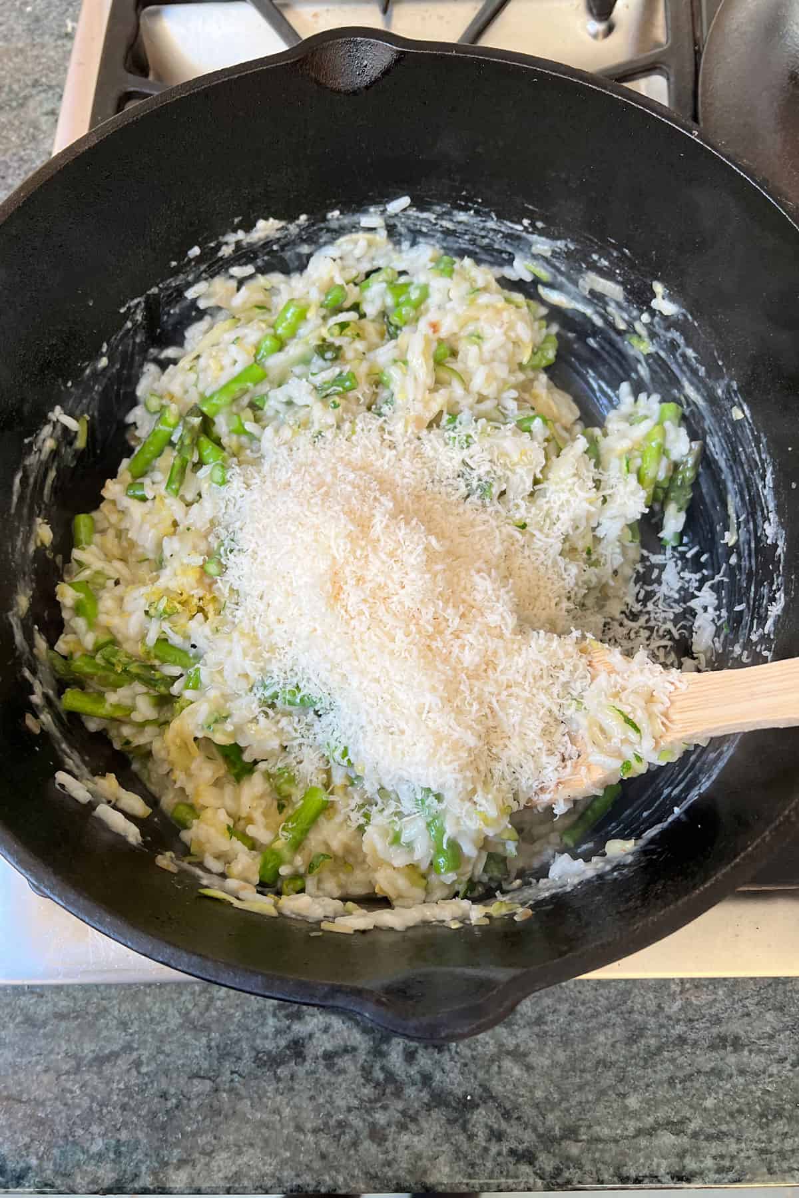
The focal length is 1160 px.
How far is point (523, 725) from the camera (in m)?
0.361
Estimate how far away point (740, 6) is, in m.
0.429
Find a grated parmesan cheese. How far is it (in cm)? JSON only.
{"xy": [410, 613], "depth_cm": 36.4}
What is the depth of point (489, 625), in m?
0.370
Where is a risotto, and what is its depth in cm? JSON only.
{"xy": [365, 580], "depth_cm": 36.8}
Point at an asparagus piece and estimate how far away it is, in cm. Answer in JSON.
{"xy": [680, 494], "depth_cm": 42.8}
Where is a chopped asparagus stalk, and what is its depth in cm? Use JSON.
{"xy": [292, 834], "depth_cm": 37.3}
